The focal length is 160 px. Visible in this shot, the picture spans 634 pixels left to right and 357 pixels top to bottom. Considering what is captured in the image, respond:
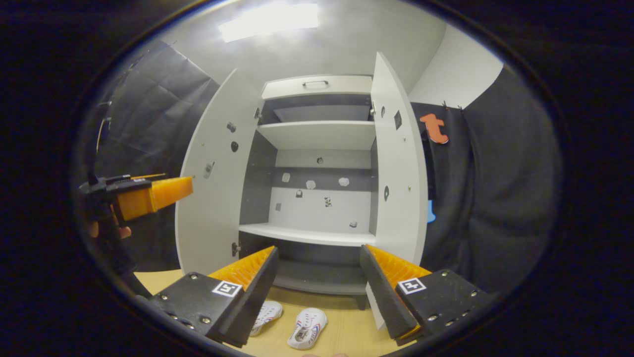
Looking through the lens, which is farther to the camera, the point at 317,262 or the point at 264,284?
the point at 317,262

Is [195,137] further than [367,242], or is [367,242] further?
[367,242]

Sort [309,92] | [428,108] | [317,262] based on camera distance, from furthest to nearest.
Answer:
[428,108], [317,262], [309,92]

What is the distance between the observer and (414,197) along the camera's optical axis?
199 mm

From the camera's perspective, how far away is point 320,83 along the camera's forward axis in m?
0.564

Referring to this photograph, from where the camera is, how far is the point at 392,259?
108 mm

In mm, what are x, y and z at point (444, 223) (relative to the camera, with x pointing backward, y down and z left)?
(-680, 275, -734)

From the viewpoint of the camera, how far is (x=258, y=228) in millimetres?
523

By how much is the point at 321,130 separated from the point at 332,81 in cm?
27.6

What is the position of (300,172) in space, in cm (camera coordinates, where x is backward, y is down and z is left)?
(-76.9, -5.2, 8.5)

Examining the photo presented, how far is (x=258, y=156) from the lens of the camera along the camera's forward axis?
62.4cm

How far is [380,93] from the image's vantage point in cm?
36.8

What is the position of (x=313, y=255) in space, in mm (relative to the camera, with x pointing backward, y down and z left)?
(-653, 376, 21)

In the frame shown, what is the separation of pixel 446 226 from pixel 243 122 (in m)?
1.165

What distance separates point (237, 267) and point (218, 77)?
2322 mm

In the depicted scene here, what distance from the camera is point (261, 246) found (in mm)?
610

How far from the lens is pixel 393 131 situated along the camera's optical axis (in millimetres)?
303

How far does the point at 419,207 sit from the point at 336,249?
1.832 feet

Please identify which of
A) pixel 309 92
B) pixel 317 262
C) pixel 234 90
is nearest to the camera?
pixel 234 90

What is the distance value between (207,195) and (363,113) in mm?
724

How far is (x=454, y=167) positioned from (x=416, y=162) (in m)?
0.881

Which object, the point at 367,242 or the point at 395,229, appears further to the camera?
the point at 367,242

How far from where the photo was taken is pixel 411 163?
0.217 m
